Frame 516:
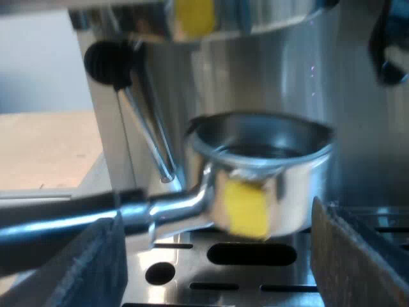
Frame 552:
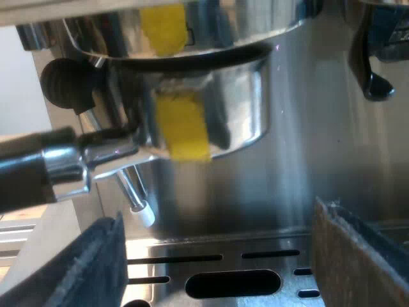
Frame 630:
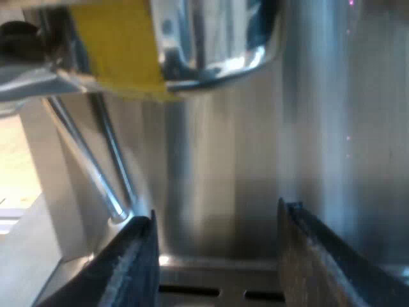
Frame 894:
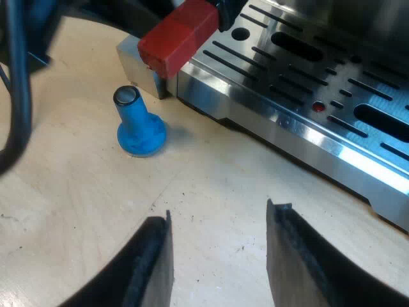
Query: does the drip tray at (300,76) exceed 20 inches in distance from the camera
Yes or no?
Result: No.
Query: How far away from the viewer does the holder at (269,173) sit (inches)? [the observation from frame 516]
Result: Approximately 5.6 inches.
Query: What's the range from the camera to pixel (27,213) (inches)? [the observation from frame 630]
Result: Approximately 10.9 inches.
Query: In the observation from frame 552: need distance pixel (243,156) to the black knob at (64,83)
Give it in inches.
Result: Approximately 4.3 inches.
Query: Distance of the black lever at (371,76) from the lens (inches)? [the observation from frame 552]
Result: Approximately 5.6 inches.
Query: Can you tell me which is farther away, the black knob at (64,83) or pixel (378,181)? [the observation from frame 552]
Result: Pixel (378,181).
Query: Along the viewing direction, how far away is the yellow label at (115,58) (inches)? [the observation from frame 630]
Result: Approximately 3.1 inches.
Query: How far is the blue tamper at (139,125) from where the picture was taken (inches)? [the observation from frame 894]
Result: Approximately 14.3 inches.
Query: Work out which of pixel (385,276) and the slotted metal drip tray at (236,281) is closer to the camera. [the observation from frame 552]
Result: Pixel (385,276).
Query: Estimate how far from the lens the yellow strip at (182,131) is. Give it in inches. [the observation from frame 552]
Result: Approximately 5.6 inches.
